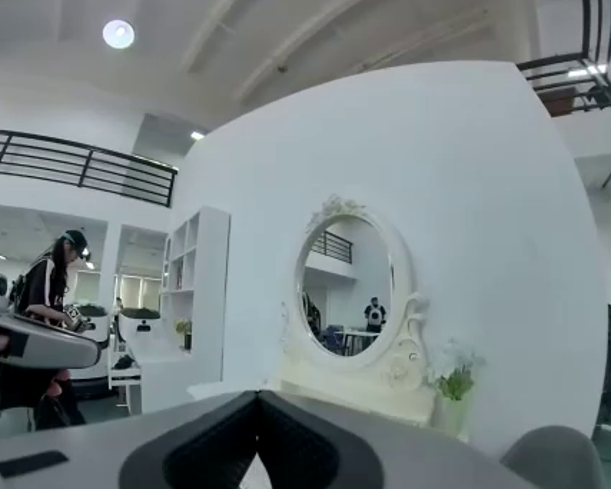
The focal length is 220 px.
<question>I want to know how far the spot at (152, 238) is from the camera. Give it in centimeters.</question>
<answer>305.3 cm from the camera.</answer>
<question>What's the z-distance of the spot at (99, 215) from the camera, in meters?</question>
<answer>About 2.252 m.</answer>
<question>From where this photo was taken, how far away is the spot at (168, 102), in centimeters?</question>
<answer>351.5 cm or so.</answer>
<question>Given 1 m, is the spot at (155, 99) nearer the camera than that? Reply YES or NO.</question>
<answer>NO</answer>
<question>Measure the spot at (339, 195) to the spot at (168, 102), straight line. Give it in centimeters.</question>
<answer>approx 463.9 cm</answer>
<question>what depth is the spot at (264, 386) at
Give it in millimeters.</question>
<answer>The depth is 824 mm.</answer>
